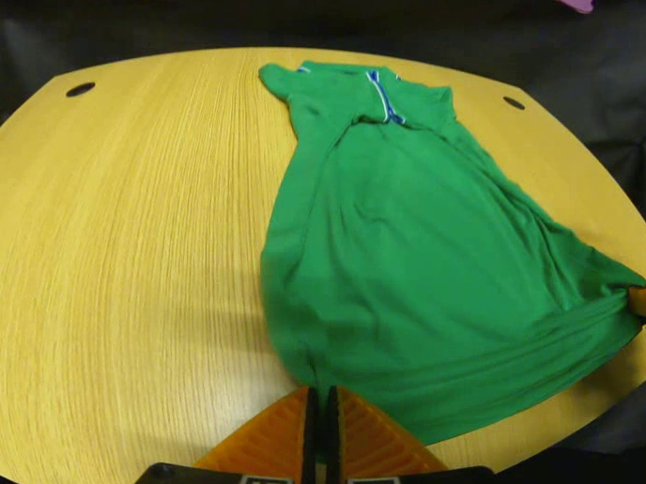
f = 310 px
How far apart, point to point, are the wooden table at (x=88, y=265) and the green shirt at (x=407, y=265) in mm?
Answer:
Around 200 millimeters, point to point.
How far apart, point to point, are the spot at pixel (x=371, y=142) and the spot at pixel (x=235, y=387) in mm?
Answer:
Around 219 millimeters, point to point.
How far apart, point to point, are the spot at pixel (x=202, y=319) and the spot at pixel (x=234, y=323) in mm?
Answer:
Around 18 millimeters, point to point.
